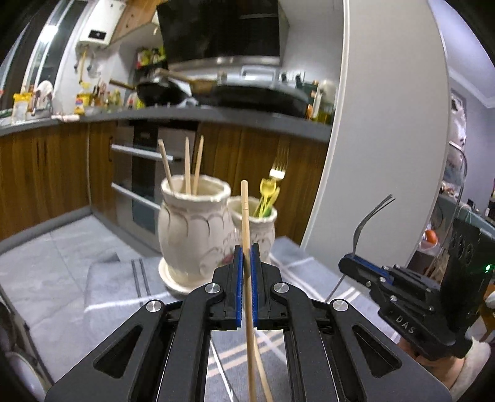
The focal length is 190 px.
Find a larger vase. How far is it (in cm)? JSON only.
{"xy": [193, 229], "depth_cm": 19.6}
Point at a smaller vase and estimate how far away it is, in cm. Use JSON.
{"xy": [263, 226], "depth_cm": 25.4}
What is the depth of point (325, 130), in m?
0.431
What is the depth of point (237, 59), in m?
0.939
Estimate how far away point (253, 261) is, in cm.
10.1
